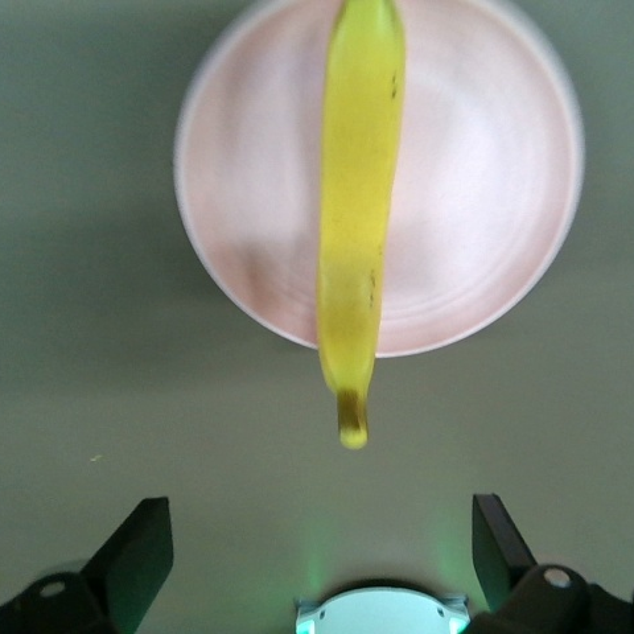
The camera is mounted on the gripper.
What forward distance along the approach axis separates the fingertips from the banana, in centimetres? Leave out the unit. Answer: 9.7
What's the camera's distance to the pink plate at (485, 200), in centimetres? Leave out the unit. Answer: 26.8
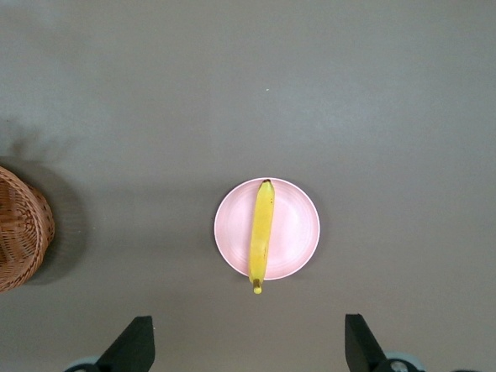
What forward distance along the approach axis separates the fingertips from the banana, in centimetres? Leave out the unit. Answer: 43.1
